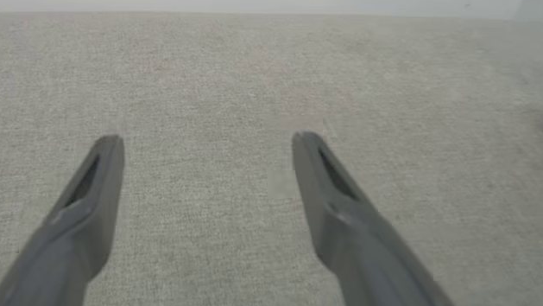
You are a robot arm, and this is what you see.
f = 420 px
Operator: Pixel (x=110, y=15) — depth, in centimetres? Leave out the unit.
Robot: 38.4
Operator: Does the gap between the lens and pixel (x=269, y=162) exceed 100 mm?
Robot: yep
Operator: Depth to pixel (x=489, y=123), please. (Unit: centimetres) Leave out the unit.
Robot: 31.8
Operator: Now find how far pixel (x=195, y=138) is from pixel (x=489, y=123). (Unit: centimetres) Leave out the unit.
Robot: 20.5
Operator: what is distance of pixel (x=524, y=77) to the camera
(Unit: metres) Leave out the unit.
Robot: 0.380
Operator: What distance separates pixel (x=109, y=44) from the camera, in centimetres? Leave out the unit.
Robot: 33.4
